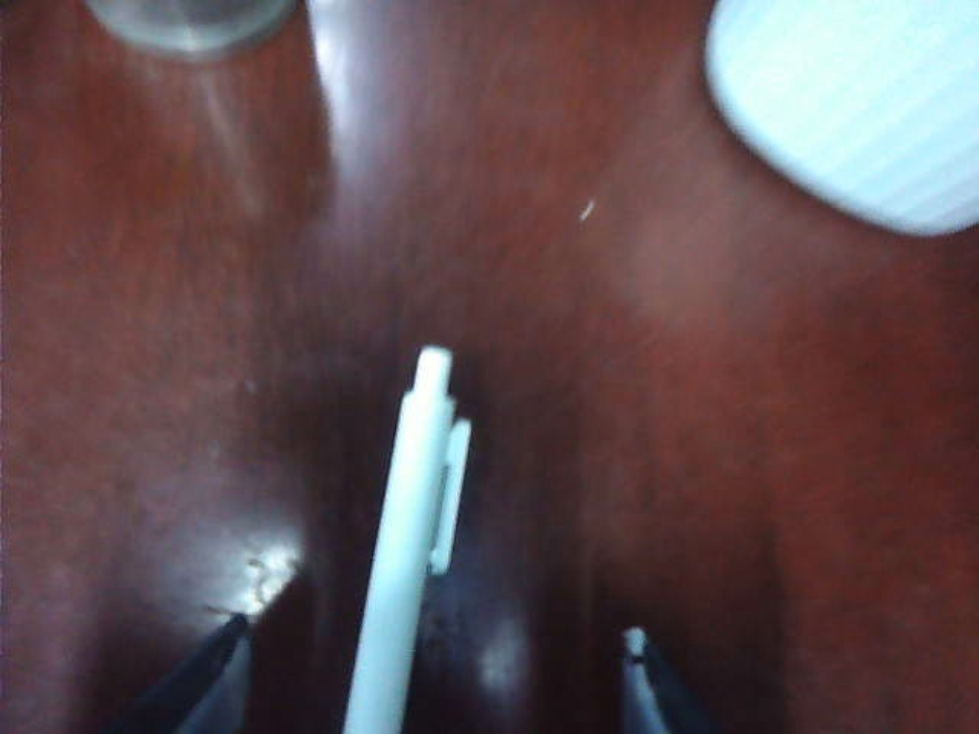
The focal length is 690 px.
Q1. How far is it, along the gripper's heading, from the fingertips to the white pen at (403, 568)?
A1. Roughly 20 millimetres.

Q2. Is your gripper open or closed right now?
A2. Open

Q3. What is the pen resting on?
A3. The pen is lying on a dark reddish-brown, glossy surface.

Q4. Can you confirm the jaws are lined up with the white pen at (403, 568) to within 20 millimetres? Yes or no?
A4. Yes.

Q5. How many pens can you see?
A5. Just one

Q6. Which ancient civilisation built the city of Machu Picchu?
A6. The Inca

